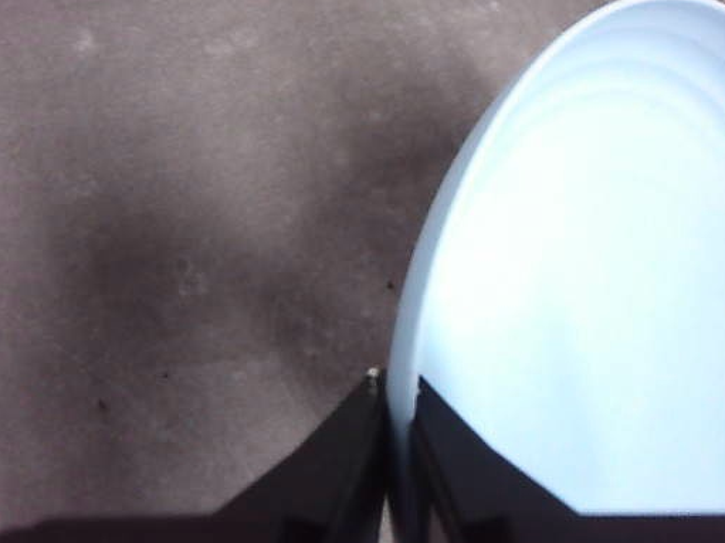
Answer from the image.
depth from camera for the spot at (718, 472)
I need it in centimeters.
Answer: approx. 20.4 cm
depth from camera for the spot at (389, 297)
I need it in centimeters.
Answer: approx. 33.8 cm
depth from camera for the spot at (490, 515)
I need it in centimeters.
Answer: approx. 7.7 cm
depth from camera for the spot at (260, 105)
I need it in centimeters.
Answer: approx. 37.0 cm
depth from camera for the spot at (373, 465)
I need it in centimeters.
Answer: approx. 10.5 cm
